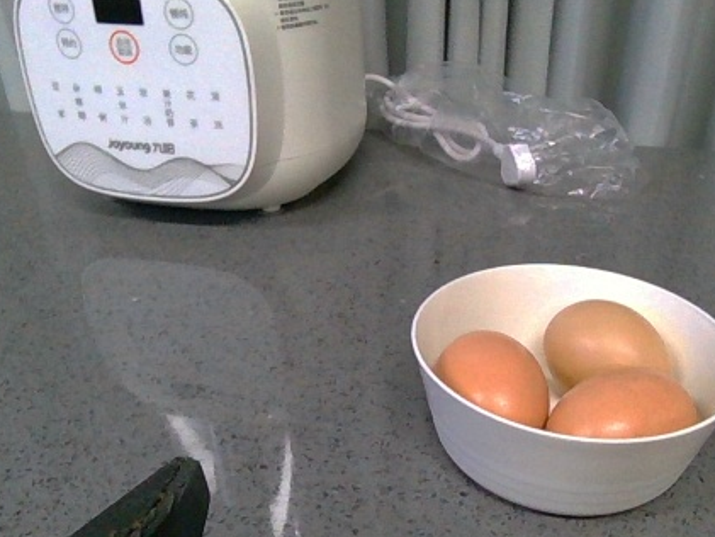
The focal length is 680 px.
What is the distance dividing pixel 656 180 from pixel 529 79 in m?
0.161

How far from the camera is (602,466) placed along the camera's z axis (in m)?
0.197

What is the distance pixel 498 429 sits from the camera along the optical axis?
8.00 inches

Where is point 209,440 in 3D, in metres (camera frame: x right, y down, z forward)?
(-0.058, 0.068, 0.268)

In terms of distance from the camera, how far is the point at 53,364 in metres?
0.322

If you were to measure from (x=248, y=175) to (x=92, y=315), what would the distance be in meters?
0.127

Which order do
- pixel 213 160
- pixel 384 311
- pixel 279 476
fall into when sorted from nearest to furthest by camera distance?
pixel 279 476 < pixel 384 311 < pixel 213 160

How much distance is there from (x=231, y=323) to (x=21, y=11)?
0.231 meters

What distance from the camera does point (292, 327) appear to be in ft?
1.136

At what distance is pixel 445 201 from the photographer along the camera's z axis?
50.7 centimetres

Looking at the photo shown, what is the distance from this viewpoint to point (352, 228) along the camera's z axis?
0.460 metres

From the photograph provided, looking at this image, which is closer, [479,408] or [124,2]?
[479,408]

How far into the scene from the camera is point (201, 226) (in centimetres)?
46.6

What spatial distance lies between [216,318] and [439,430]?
0.154 meters

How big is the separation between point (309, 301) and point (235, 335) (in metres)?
0.048

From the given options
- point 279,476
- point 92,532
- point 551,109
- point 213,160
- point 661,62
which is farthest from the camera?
point 661,62

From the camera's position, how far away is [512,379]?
0.232m

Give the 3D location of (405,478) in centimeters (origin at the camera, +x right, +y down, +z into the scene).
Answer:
(1.8, 7.8, 24.4)

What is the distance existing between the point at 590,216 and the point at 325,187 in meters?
0.201

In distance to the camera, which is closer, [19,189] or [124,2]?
[124,2]

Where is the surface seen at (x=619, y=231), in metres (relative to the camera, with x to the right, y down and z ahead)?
(0.179, -0.025, 0.454)

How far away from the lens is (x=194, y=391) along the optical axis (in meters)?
0.298
